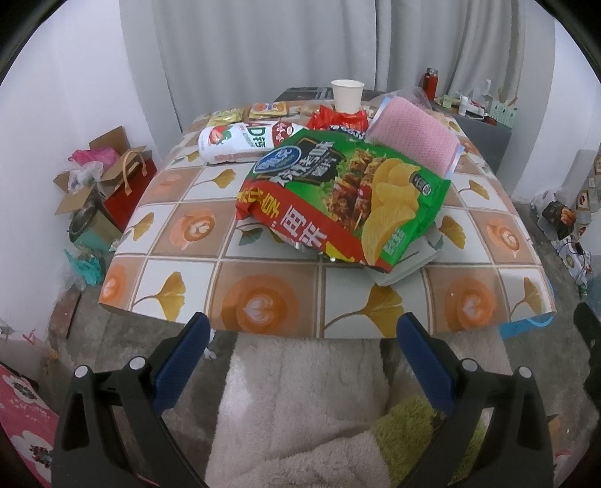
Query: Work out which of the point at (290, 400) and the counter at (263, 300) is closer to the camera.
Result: the point at (290, 400)
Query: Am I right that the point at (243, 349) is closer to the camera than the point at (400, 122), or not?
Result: yes
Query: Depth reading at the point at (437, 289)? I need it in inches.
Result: 7.4 in
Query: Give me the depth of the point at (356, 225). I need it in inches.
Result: 7.4 in
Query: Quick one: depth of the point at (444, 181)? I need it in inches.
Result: 8.2 in
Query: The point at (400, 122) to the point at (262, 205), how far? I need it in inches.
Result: 7.3 in
